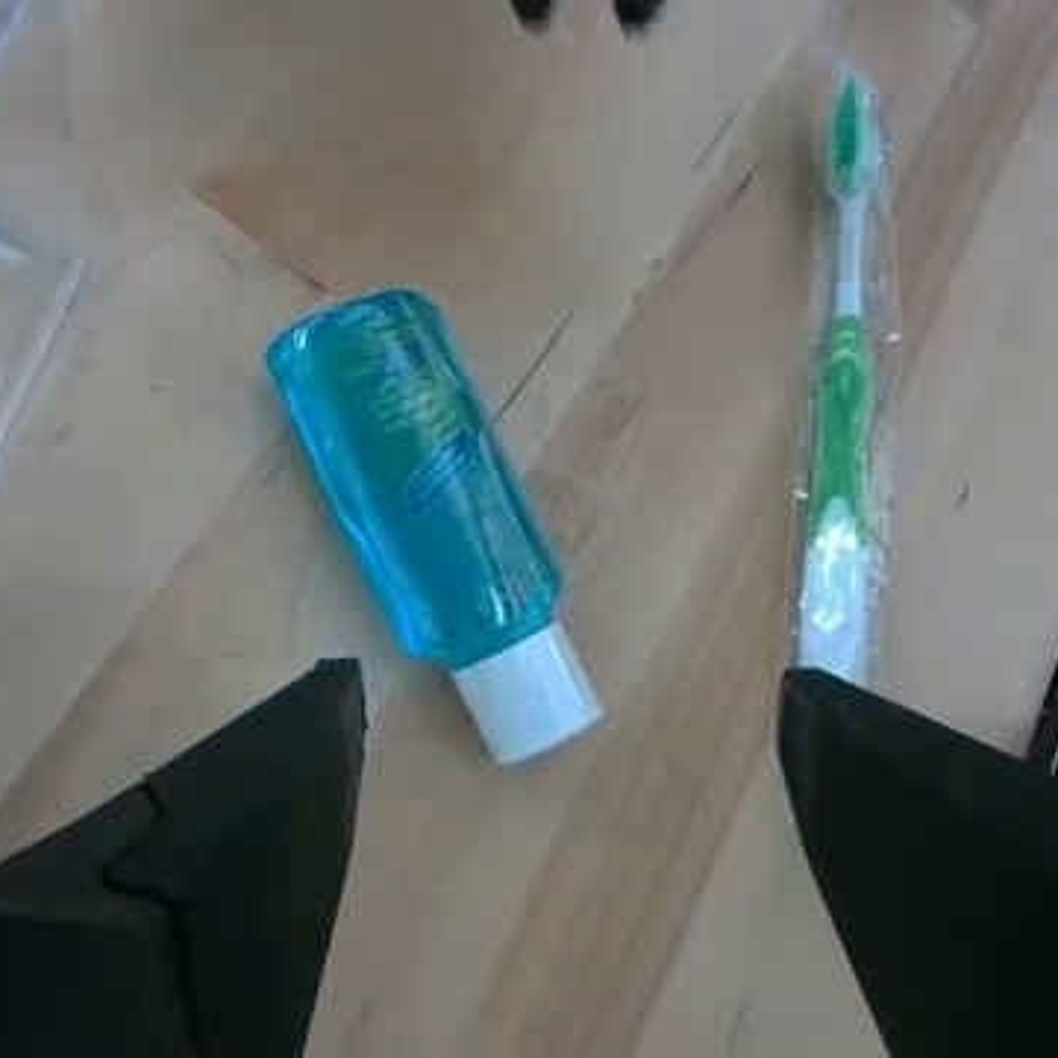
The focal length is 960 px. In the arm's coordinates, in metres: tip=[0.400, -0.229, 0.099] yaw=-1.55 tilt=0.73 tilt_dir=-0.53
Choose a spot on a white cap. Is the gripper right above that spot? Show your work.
White cap: pixel (527, 692)
Where the gripper would land: (367, 737)
Offset right in the image ~ 0.022 m
Offset up in the image ~ 0.007 m
Image right, in the arm's axes = (cos(yaw), sin(yaw)) = (cos(-1.55), sin(-1.55)) = (0.021, -1.000)
Image up, in the arm's axes = (-sin(yaw), cos(yaw)) = (1.000, 0.021)
Move = offset right * image right + offset up * image up = 0.022 * (0.021, -1.000) + 0.007 * (1.000, 0.021) = (0.007, -0.022) m
Goal = tip + move = (0.400, -0.229) + (0.007, -0.022) = (0.407, -0.251) m
Length of the move = sqrt(0.007**2 + (-0.022)**2) = 0.023 m
Lined up (within 0.02 m)? 0.023 >= 0.02, so no
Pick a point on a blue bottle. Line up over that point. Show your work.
Blue bottle: pixel (424, 489)
Where the gripper would land: (367, 737)
Offset right in the image ~ 0.003 m
Offset up in the image ~ 0.042 m
Image right, in the arm's axes = (cos(yaw), sin(yaw)) = (cos(-1.55), sin(-1.55)) = (0.021, -1.000)
Image up, in the arm's axes = (-sin(yaw), cos(yaw)) = (1.000, 0.021)
Move = offset right * image right + offset up * image up = 0.003 * (0.021, -1.000) + 0.042 * (1.000, 0.021) = (0.042, -0.002) m
Goal = tip + move = (0.400, -0.229) + (0.042, -0.002) = (0.442, -0.231) m
Length of the move = sqrt(0.042**2 + (-0.002)**2) = 0.042 m
Lined up before the move (within 0.02 m)? 0.042 >= 0.02, so no
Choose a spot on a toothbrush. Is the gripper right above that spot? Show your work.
Toothbrush: pixel (841, 533)
Where the gripper would land: (367, 737)
Offset right in the image ~ 0.102 m
Offset up in the image ~ 0.045 m
Image right, in the arm's axes = (cos(yaw), sin(yaw)) = (cos(-1.55), sin(-1.55)) = (0.021, -1.000)
Image up, in the arm's axes = (-sin(yaw), cos(yaw)) = (1.000, 0.021)
Move = offset right * image right + offset up * image up = 0.102 * (0.021, -1.000) + 0.045 * (1.000, 0.021) = (0.047, -0.101) m
Goal = tip + move = (0.400, -0.229) + (0.047, -0.101) = (0.447, -0.330) m
Length of the move = sqrt(0.047**2 + (-0.101)**2) = 0.111 m
Lined up (within 0.02 m)? 0.111 >= 0.02, so no
